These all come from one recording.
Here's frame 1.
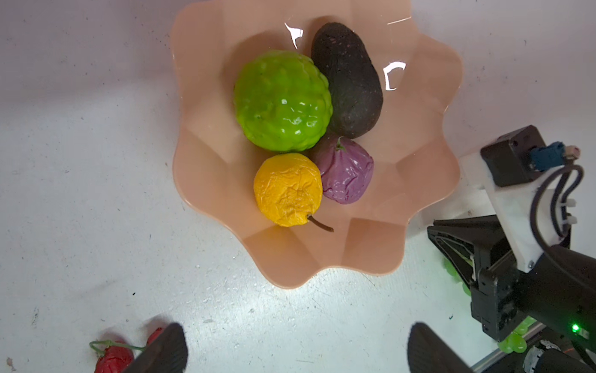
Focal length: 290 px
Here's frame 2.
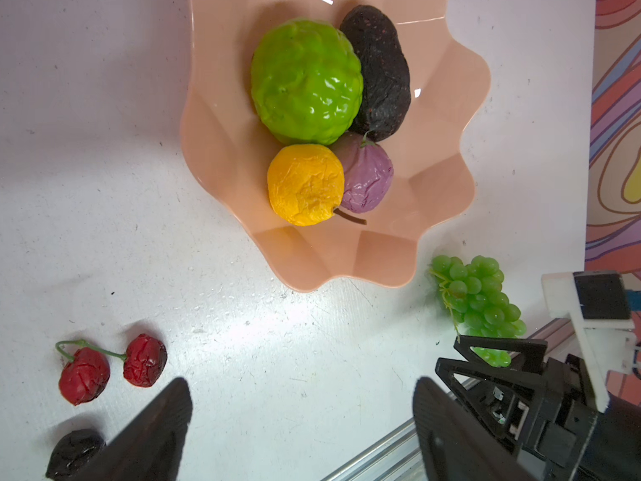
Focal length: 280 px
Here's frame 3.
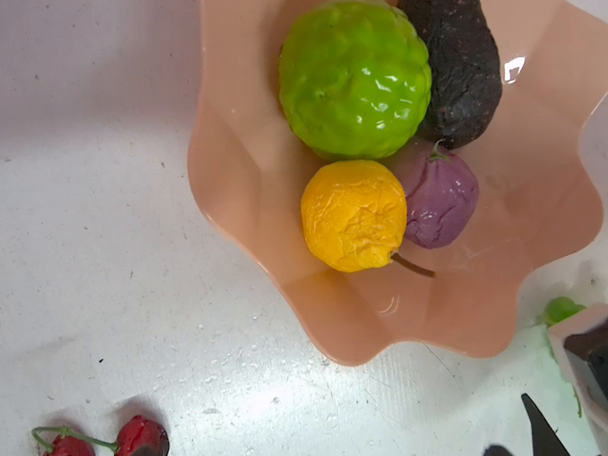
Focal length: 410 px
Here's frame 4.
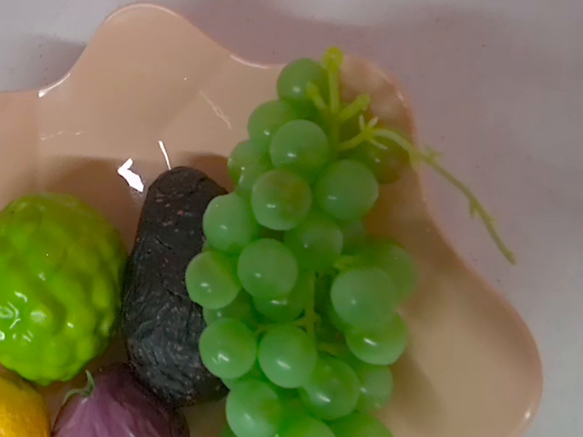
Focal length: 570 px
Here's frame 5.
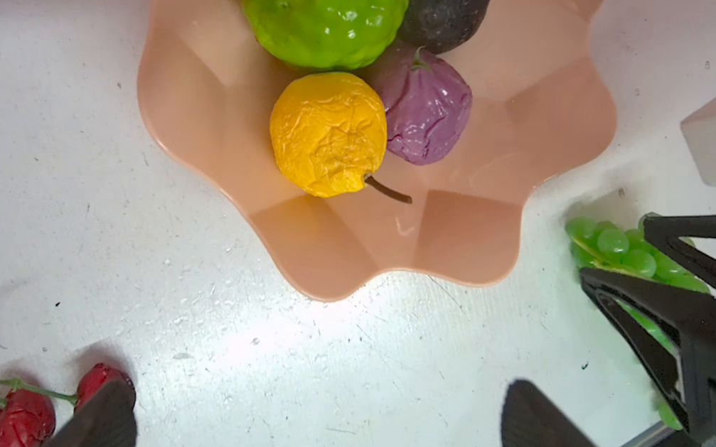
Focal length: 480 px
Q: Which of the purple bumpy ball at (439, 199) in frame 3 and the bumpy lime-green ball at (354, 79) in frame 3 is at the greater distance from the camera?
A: the purple bumpy ball
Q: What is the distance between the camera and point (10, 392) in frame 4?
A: 20.6 cm
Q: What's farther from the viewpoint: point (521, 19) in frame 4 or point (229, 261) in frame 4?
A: point (521, 19) in frame 4
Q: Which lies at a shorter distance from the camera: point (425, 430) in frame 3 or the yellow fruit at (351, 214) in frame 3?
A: the yellow fruit at (351, 214) in frame 3
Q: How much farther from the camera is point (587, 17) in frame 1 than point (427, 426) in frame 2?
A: 32.1 cm
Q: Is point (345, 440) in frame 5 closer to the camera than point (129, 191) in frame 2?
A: nope
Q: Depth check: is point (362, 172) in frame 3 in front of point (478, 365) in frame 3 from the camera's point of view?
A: yep
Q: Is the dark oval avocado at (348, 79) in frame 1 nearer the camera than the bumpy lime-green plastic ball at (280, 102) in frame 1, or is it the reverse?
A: the bumpy lime-green plastic ball
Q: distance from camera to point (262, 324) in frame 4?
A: 20.3 cm
